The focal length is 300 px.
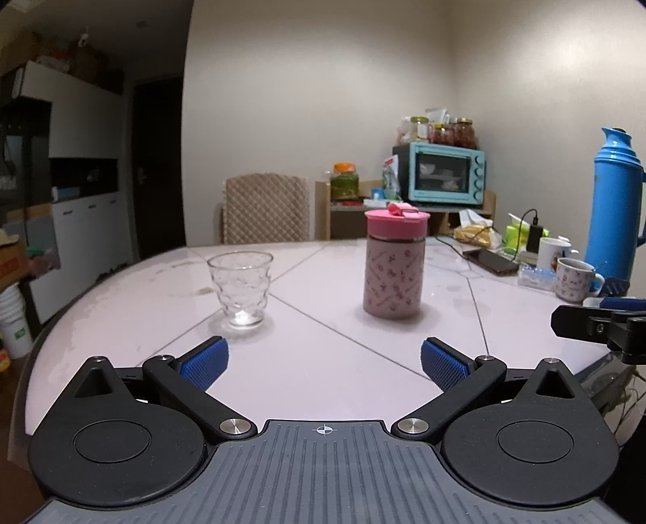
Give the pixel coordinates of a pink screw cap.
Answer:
(396, 222)

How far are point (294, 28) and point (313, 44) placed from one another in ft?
0.508

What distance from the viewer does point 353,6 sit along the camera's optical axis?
126.2 centimetres

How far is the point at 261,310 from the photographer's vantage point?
383 mm

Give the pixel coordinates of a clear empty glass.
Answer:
[240, 287]

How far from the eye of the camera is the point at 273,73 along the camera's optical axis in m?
1.348

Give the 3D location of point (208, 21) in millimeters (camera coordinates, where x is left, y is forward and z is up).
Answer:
(645, 1190, 1363)

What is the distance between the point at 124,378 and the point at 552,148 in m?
1.396

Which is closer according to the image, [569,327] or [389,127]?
[569,327]

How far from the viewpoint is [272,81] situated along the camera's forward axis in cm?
136.2

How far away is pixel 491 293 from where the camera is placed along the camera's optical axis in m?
0.481

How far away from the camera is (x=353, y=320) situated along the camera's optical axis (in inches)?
16.15

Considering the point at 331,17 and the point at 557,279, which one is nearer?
the point at 557,279

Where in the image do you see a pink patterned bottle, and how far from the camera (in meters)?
[393,278], 0.389 meters

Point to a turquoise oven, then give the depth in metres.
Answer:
(443, 173), 1.384 metres

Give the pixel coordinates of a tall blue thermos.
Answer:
(613, 206)

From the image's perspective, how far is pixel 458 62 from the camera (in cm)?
137.7

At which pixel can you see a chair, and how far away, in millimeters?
[264, 209], 1420 millimeters

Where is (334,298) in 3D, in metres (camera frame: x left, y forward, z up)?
(-0.018, 0.480, -0.053)

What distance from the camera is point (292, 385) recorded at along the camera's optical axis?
27.8 centimetres

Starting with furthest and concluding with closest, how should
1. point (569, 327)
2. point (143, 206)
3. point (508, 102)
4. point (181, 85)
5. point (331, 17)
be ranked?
point (143, 206) → point (181, 85) → point (331, 17) → point (508, 102) → point (569, 327)

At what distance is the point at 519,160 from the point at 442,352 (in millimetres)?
1407

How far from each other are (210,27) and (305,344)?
5.773ft
